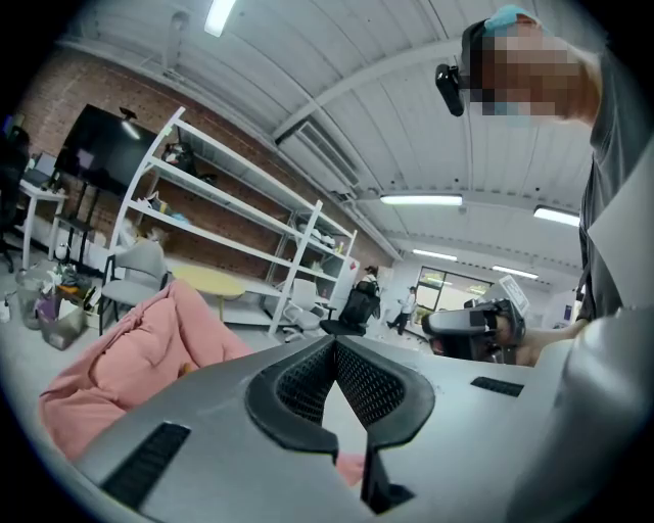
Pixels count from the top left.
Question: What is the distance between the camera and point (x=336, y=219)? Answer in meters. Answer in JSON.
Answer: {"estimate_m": 3.42}

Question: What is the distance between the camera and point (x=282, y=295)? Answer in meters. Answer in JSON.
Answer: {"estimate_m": 2.01}

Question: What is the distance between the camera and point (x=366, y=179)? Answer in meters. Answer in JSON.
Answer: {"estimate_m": 2.63}

